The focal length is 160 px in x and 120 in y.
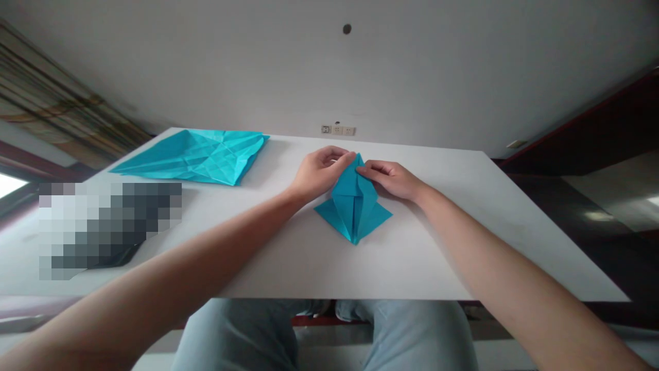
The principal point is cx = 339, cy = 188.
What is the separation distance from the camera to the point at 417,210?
309 millimetres

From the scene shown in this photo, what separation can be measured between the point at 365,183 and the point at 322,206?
0.096 meters

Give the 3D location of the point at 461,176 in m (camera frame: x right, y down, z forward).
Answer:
(0.302, -0.040, 0.395)

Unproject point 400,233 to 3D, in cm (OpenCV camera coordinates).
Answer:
(10.3, 10.2, 27.0)

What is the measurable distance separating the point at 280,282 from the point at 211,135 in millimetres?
450

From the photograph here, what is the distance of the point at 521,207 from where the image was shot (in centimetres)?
33.4

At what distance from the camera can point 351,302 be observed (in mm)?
590

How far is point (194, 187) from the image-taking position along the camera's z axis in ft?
0.959

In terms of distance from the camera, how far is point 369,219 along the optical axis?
10.70 inches

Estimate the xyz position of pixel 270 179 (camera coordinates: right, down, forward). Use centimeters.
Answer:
(-14.5, -2.5, 33.3)

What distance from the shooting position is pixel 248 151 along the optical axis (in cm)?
36.1

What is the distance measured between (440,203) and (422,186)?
1.74 inches

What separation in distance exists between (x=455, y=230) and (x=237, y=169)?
413mm

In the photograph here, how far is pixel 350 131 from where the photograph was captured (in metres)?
1.202

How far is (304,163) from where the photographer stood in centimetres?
24.7

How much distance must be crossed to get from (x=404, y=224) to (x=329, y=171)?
182 millimetres

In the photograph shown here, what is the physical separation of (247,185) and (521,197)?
0.589 meters

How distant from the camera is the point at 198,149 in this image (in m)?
0.364
